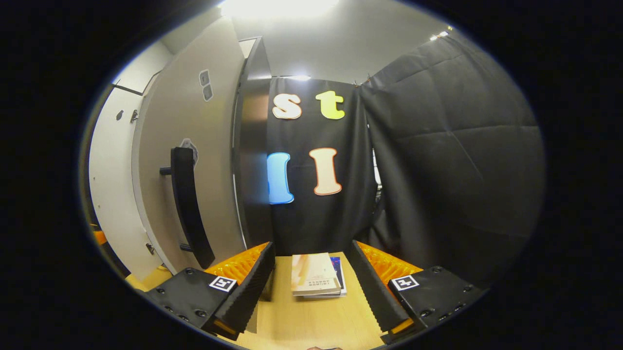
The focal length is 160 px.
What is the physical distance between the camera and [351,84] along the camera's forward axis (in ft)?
3.29

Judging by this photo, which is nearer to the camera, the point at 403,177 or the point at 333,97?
the point at 403,177

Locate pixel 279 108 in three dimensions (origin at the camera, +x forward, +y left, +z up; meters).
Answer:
(0.835, 0.202, 0.490)

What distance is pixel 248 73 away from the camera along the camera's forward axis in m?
0.28

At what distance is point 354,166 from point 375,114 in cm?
41.8

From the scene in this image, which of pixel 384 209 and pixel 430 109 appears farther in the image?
pixel 384 209

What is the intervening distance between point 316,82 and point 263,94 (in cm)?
67.6

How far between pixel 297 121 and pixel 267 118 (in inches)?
6.98

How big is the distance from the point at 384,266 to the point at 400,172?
30.45 inches

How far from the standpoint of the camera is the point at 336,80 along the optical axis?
1013 mm

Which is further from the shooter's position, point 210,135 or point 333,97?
point 333,97

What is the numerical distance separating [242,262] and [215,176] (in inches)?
7.84

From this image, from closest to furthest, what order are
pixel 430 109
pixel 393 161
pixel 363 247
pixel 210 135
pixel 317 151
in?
pixel 363 247 < pixel 210 135 < pixel 430 109 < pixel 393 161 < pixel 317 151

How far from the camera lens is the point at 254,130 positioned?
0.42 m

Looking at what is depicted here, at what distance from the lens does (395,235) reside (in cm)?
73.5

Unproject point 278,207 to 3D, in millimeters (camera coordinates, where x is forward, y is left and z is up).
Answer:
(809, 186, -180)

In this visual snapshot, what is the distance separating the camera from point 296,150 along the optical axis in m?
0.86

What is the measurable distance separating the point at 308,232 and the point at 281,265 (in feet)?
0.93

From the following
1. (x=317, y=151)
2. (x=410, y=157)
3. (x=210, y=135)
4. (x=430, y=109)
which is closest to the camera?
(x=210, y=135)

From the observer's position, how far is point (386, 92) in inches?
28.02

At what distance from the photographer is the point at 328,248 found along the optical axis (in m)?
0.92

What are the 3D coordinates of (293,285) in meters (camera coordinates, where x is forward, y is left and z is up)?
(0.420, 0.067, -0.428)

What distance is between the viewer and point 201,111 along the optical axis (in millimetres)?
166
